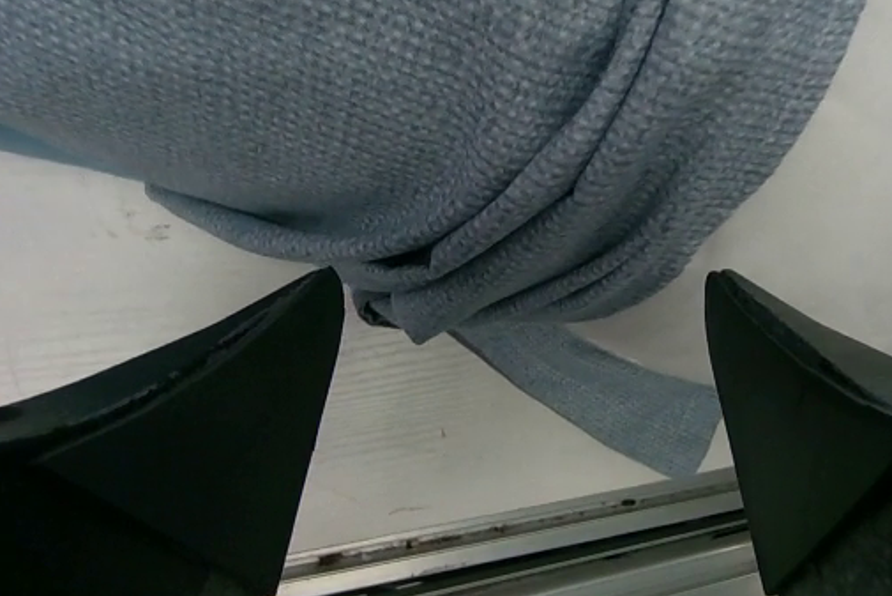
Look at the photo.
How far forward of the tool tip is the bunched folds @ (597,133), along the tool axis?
Looks like 18 millimetres.
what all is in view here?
A bunched-up blue-grey cloth with a strap-like strip sticking out, two dark gripper fingers, and a metal rail at the bottom.
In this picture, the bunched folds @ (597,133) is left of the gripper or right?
From what I can see, right.
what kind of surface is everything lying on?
It's a pale, off-white surface with faint grain lines and a few scuffs.
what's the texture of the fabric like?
Bumpy, coarse weave
